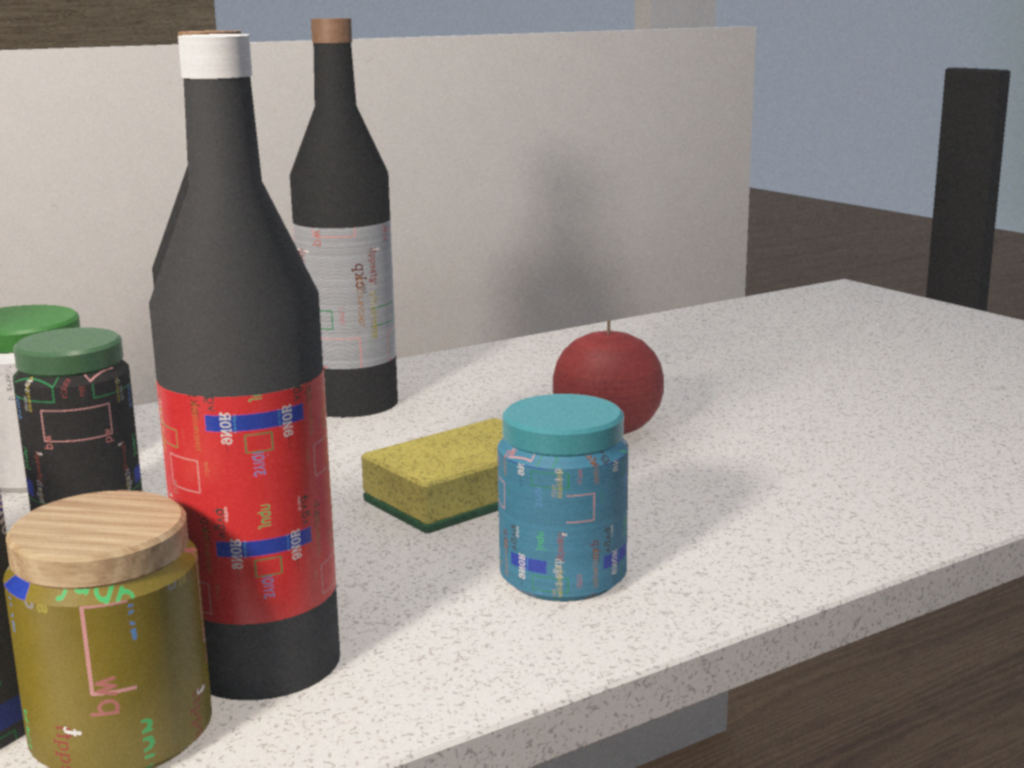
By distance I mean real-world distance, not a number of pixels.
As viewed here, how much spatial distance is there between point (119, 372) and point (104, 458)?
2.04 inches

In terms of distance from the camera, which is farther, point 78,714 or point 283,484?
point 283,484

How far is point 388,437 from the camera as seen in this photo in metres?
0.95

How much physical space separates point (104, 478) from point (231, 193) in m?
0.28

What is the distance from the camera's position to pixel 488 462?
2.621 feet

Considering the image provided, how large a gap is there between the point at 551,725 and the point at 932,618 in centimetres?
168.2

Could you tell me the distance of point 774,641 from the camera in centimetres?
66.1

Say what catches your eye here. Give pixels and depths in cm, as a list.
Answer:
- sponge (436,477): 77.5 cm

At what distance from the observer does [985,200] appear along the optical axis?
8.896ft

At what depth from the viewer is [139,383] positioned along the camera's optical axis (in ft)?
3.96

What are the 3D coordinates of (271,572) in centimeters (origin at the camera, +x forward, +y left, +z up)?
(57.8, 11.0, -8.6)

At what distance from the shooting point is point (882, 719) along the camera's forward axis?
1.82m

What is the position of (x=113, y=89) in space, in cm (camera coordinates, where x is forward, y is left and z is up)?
(112.9, 35.7, 26.4)

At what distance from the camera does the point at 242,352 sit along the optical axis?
545mm

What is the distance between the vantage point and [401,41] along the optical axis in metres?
1.27

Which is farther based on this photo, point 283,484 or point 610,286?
point 610,286

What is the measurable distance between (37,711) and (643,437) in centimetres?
51.6

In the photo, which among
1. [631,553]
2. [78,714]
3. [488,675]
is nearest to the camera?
[78,714]
